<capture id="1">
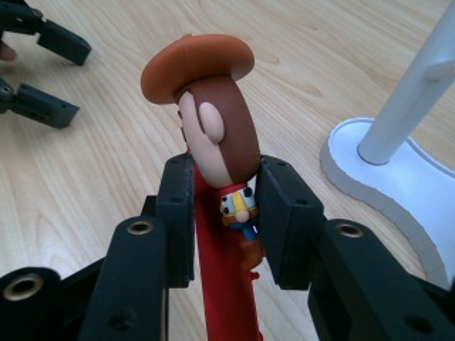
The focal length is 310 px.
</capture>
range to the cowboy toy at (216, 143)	92 mm
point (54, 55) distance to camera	271 mm
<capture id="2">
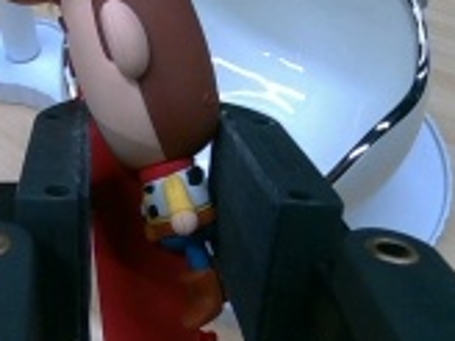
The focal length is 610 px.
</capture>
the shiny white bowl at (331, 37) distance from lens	279 mm
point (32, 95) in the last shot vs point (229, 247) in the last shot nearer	Point (229, 247) in the last shot
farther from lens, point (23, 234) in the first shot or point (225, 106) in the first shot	Point (23, 234) in the first shot
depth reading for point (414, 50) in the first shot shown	287 mm
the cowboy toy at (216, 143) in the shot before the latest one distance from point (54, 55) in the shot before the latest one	257 mm
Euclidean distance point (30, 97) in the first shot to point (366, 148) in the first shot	217 mm
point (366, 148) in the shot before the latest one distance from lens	197 mm
